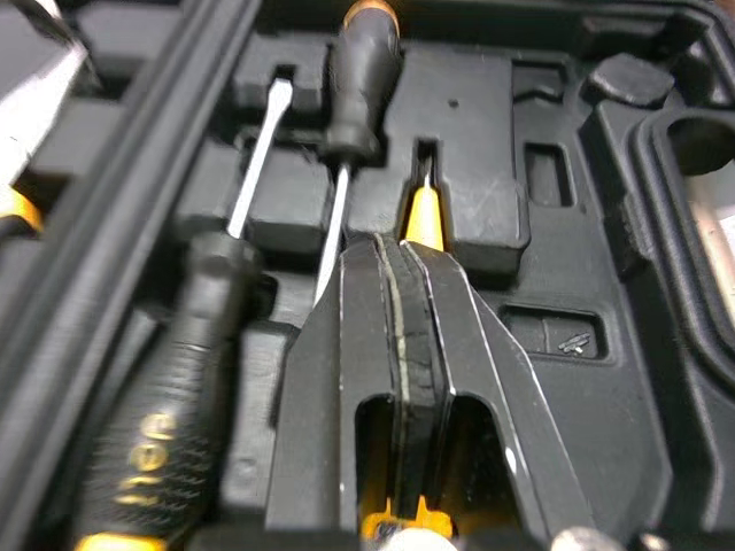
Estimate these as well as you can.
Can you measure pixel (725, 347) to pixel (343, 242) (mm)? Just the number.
92
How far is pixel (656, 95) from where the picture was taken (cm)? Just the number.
14.9
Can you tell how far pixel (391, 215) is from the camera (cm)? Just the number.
12.1
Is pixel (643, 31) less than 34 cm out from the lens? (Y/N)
Y
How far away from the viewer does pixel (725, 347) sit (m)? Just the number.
0.098
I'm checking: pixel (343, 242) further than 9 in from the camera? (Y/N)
N
